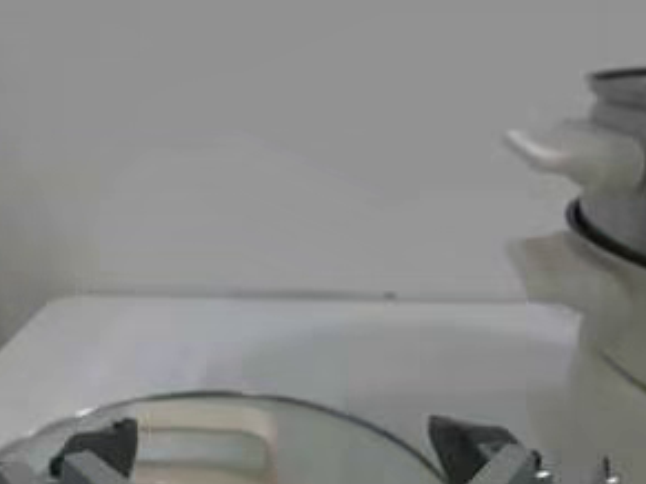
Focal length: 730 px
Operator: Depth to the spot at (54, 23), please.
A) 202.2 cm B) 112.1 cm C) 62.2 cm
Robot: C
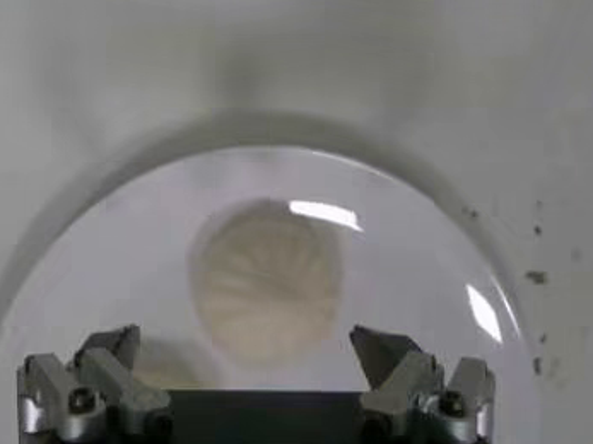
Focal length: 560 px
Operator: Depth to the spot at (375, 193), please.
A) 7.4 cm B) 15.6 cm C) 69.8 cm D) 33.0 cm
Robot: D
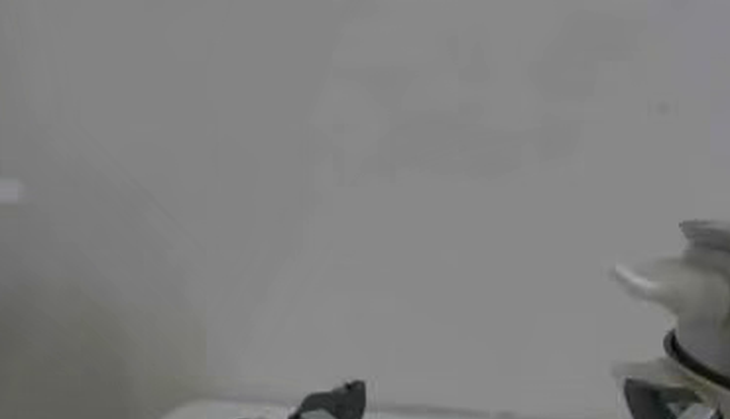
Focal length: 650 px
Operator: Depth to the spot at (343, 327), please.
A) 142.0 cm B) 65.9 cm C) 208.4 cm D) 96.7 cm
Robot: B
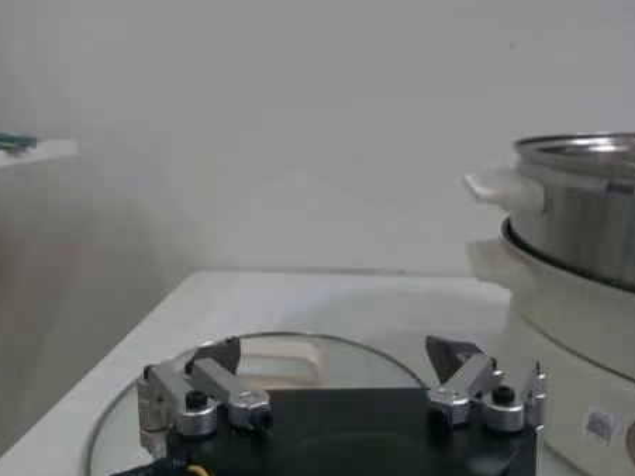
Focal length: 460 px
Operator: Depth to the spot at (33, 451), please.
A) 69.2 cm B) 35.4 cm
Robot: B
